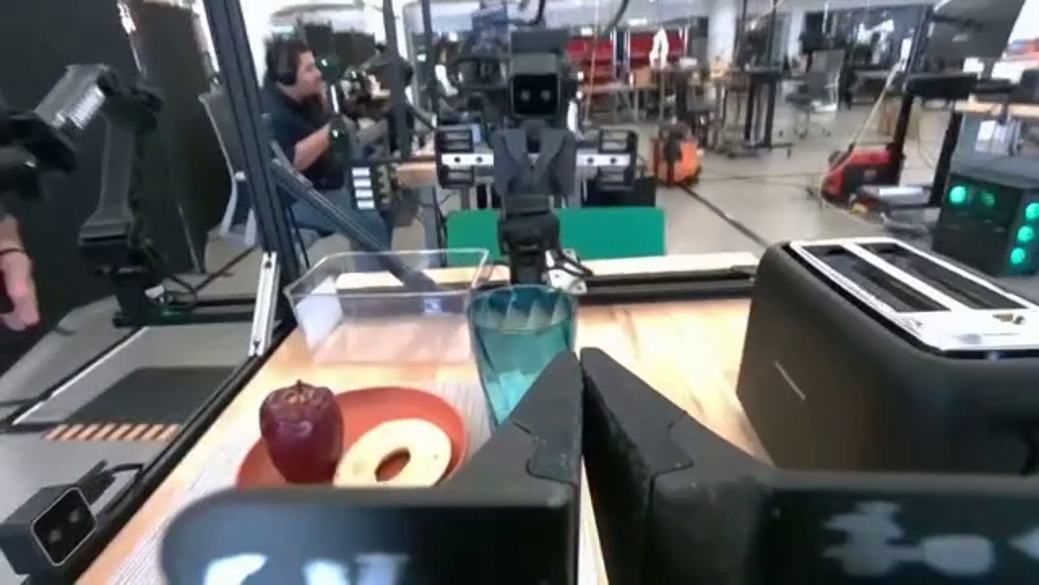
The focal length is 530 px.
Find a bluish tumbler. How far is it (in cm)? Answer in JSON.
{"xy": [521, 316], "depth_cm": 43.2}
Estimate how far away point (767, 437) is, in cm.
45.4
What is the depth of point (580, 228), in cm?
203.8
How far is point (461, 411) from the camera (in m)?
0.557
